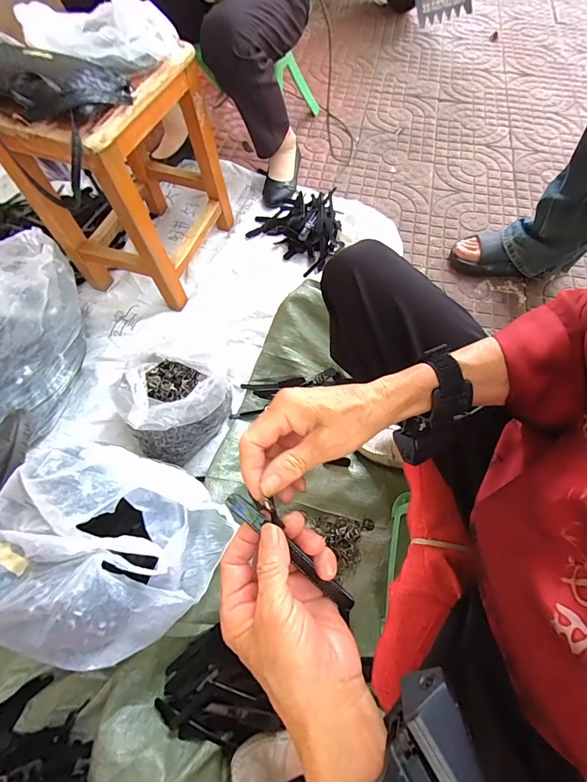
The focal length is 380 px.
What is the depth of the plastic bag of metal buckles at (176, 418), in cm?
68.0
